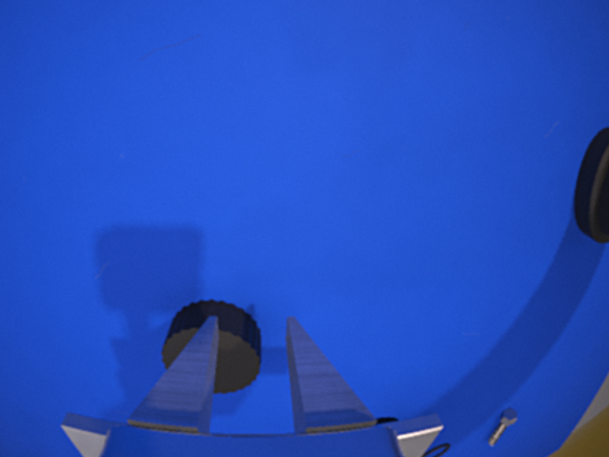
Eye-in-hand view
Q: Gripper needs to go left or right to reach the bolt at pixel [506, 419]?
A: right
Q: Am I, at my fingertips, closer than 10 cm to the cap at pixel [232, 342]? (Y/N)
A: Y
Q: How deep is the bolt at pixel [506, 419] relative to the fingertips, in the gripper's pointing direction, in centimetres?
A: 3.2
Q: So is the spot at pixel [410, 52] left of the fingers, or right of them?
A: right
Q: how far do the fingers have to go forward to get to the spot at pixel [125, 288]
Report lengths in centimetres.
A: 5.6
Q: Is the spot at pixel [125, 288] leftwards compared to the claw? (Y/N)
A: Y
